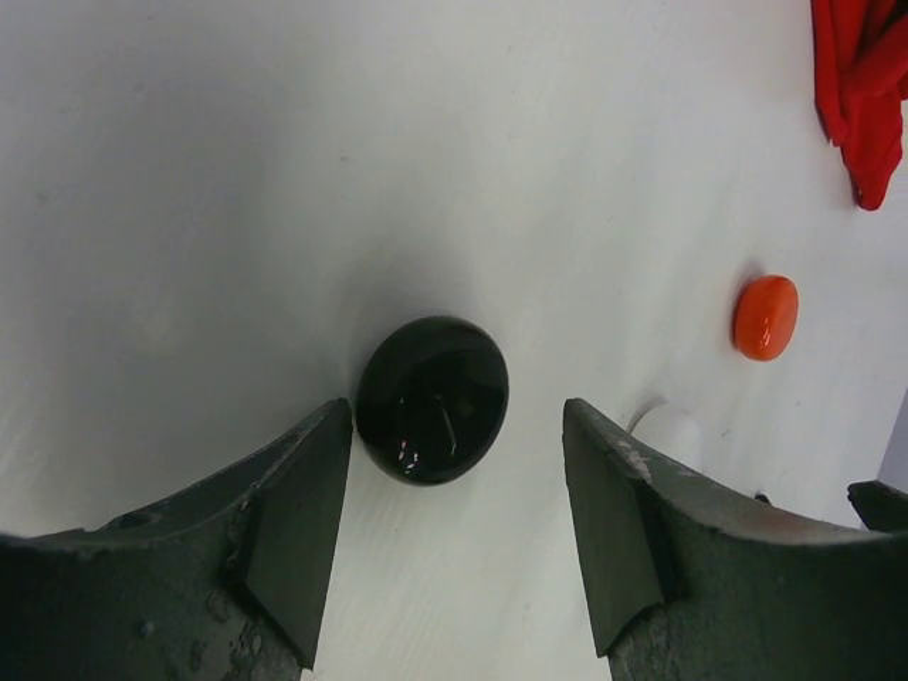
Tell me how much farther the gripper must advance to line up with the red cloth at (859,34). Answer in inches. Still 9.3 in.
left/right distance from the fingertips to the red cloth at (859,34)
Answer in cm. Around 21.9 cm to the right.
